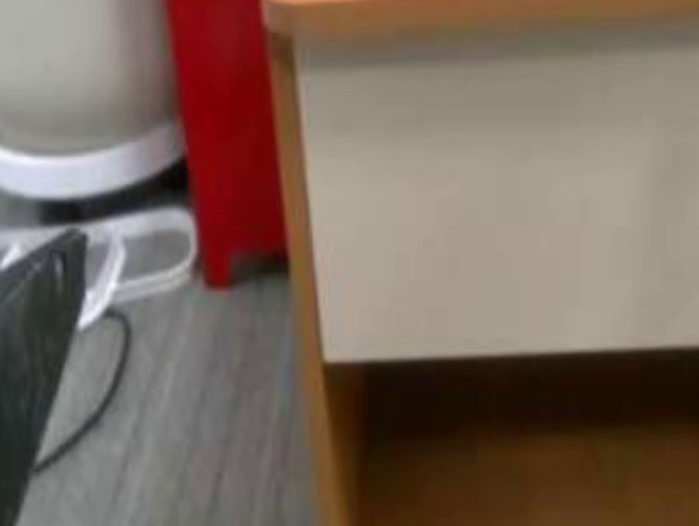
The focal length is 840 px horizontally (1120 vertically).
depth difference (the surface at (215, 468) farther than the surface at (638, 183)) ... 41.5cm
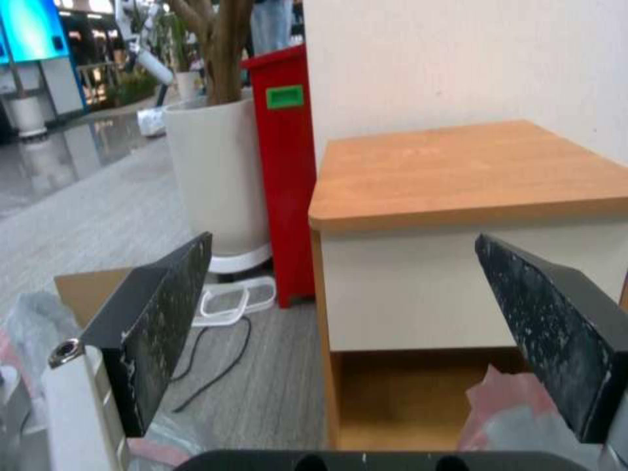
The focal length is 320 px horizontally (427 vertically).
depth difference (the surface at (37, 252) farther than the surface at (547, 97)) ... 93.6cm
